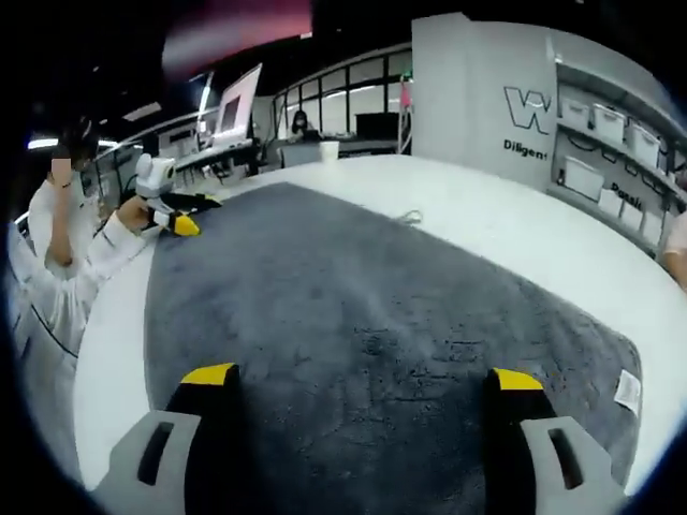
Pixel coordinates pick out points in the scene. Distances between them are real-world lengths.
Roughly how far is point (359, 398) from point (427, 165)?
0.844 metres

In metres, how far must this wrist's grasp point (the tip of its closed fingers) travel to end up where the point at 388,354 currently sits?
0.012

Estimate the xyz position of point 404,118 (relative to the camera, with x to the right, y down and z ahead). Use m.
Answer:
(0.572, -1.749, 2.223)

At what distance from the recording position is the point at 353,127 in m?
3.856

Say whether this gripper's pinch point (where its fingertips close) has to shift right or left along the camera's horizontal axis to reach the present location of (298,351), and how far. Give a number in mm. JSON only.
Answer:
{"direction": "left", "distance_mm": 48}

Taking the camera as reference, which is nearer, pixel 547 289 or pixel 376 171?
pixel 547 289

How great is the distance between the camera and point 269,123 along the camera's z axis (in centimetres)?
526.3

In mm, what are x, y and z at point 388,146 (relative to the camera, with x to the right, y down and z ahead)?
(396, -1469, 2474)

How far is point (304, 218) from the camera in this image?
12.68 inches

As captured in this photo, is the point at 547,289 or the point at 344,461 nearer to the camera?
the point at 344,461

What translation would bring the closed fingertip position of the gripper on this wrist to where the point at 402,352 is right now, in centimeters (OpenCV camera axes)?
(1.8, -0.1, 0.8)

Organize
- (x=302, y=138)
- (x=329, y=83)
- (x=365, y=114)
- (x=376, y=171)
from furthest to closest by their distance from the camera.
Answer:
1. (x=329, y=83)
2. (x=365, y=114)
3. (x=302, y=138)
4. (x=376, y=171)

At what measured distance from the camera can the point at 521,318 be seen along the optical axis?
5.87 inches

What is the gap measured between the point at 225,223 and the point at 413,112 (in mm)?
2776

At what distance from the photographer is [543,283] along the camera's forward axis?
0.610 ft

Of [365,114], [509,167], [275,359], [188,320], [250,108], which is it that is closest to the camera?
[275,359]

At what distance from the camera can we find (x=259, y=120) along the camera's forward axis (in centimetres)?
500.1

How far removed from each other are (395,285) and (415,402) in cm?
10.3

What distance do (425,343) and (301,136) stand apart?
3.319 metres

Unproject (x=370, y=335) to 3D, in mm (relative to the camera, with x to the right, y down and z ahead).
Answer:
(10, 46, 148)

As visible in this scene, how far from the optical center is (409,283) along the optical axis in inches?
7.59

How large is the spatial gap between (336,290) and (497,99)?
8.871 ft

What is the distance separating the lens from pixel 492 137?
183.3cm

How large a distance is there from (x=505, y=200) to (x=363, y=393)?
1.755ft

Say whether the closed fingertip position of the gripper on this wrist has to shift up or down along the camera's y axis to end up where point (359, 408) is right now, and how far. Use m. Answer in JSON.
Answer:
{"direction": "down", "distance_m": 0.020}

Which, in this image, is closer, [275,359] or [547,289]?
[275,359]

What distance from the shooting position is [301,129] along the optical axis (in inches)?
108.56
